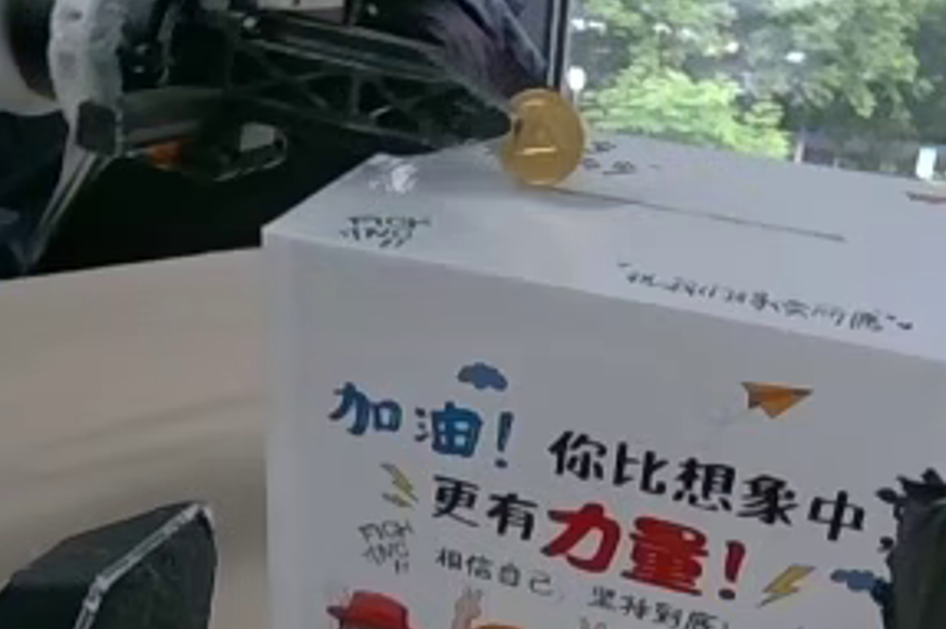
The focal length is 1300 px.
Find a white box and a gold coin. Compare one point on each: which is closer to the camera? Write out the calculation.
White box: pixel (624, 403), depth ~ 27.7 cm
Gold coin: pixel (545, 146), depth ~ 32.5 cm
Compare the depths: 27.7 < 32.5
Closer: white box
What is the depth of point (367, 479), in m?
0.309
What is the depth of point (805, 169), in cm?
34.9
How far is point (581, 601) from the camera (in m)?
0.298
